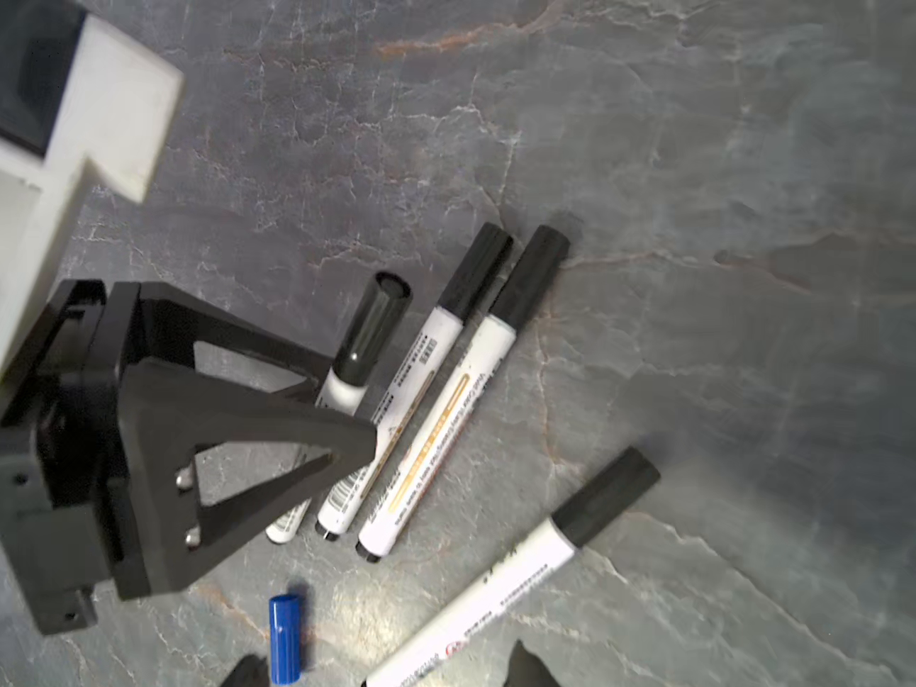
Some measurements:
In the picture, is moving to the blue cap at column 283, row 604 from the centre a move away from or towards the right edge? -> away from
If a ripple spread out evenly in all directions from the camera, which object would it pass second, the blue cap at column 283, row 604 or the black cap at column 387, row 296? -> the blue cap
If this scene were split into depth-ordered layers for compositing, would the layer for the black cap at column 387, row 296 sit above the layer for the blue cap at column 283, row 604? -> yes
